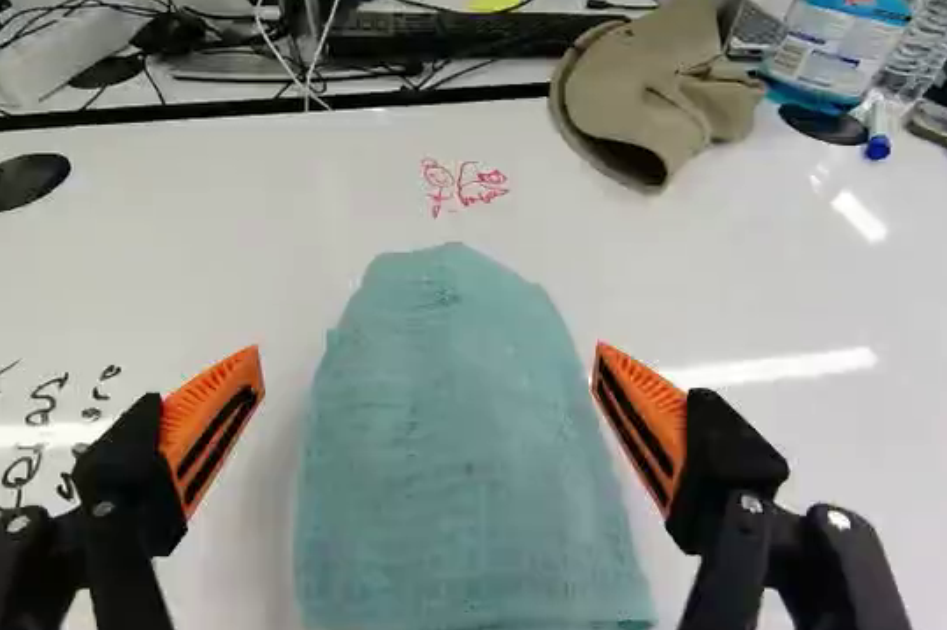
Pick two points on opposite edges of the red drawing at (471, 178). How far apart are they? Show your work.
True span ~ 7.1 cm
Opposite edges: (428, 188), (500, 172)
Span in the image = sqrt((500 - 428)**2 + (188 - 172)**2) = 74 px
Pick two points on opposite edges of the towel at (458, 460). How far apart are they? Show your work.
True span ~ 13.9 cm
Opposite edges: (300, 499), (597, 427)
Span in the image = sqrt((597 - 300)**2 + (499 - 427)**2) = 306 px
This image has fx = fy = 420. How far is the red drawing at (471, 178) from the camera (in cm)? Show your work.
Depth = focal length * true span / span in the image = 420 * 7.1 / 74 = 40.3 cm
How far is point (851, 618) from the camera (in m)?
0.08
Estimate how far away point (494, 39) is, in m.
0.53
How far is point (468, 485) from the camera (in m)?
0.16
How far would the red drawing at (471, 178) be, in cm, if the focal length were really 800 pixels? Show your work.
Depth = focal length * true span / span in the image = 800 * 7.1 / 74 = 76.8 cm
